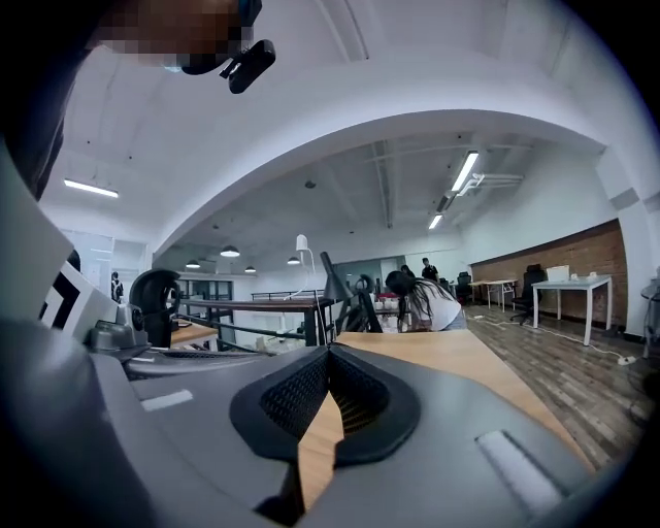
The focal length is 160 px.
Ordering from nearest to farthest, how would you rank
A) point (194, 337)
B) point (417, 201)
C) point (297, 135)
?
point (194, 337)
point (297, 135)
point (417, 201)

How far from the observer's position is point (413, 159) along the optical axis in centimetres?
244.8

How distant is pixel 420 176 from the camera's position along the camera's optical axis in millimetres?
2906

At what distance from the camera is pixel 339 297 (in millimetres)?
643

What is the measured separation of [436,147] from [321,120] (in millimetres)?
2221

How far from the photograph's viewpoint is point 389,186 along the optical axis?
3175 mm

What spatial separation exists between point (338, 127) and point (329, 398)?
4.818ft

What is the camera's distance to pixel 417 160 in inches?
96.59

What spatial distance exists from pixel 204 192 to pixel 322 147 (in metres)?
1.57

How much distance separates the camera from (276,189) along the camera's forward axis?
9.854 feet

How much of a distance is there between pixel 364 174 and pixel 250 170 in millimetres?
2462

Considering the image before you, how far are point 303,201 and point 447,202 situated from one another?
11.104 feet

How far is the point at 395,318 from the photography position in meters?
1.50

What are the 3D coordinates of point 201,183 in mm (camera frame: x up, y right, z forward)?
(1118, -1739, 1614)

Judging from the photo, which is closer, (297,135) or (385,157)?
(297,135)

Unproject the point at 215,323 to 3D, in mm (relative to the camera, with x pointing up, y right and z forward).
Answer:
(-571, -1128, 1278)

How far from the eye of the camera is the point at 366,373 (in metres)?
0.07

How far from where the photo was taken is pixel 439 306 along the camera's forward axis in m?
0.99

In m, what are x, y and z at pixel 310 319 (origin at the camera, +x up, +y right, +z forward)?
(-0.320, -0.112, 0.892)

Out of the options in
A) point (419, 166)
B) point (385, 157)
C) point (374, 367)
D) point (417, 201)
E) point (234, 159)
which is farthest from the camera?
point (417, 201)

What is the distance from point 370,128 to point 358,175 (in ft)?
7.45

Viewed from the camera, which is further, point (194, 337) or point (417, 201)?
point (417, 201)
